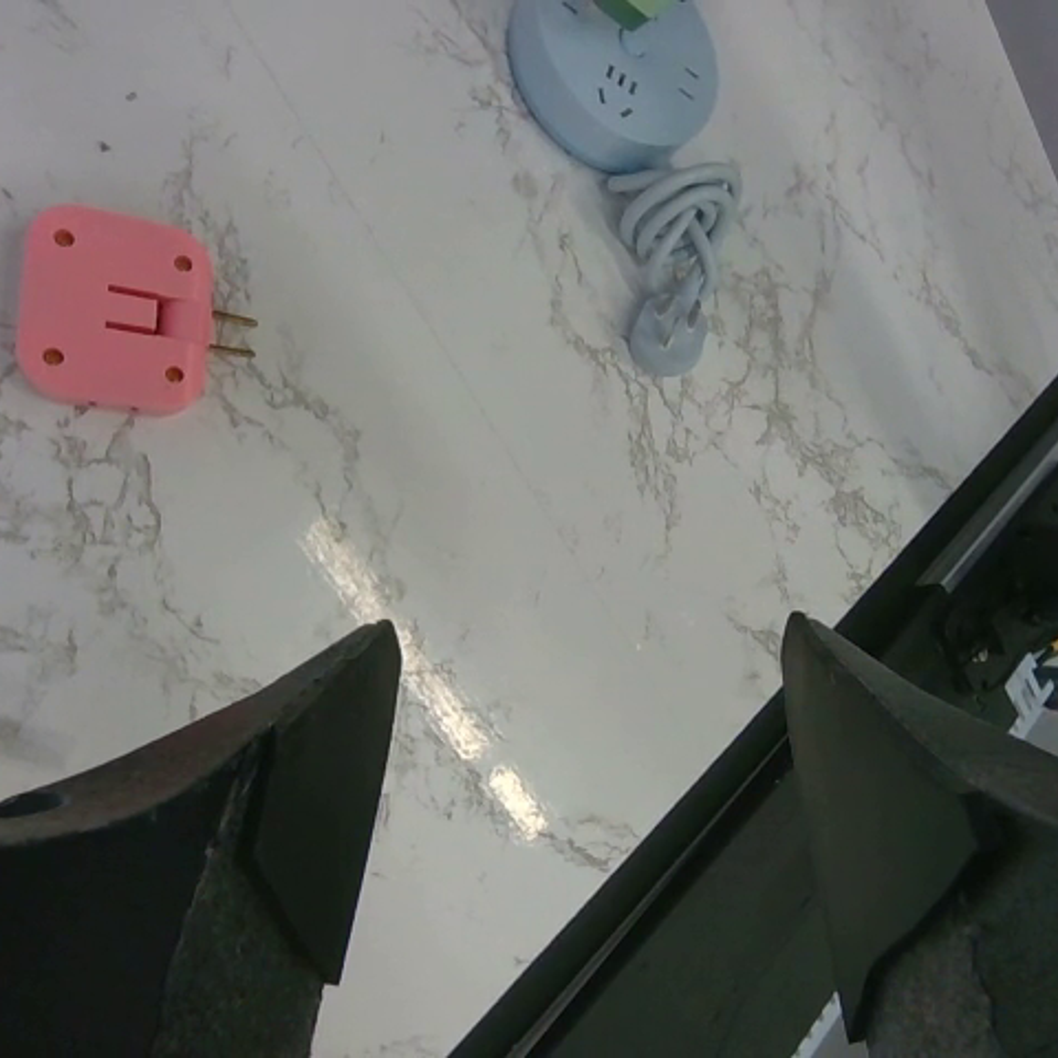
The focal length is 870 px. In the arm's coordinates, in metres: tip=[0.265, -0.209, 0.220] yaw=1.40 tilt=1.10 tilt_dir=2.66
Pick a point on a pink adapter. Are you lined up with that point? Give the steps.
Pink adapter: at (115, 287)
Spot straight below the gripper: (312, 644)
Error right in the image ≈ -0.075 m
Error up in the image ≈ 0.119 m
Image right, in the arm's axes = (cos(yaw), sin(yaw)) = (cos(1.40), sin(1.40)) = (0.170, 0.985)
Image up, in the arm's axes = (-sin(yaw), cos(yaw)) = (-0.985, 0.170)
Move = error right × image right + error up × image up = -0.075 × (0.170, 0.985) + 0.119 × (-0.985, 0.170) = (-0.130, -0.054) m
Target = tip + move = (0.265, -0.209) + (-0.130, -0.054) = (0.135, -0.263) m
Length of the move = √((-0.130)² + (-0.054)²) = 0.141 m
Lined up (within 0.02 m)? 0.141 ≥ 0.02, so no
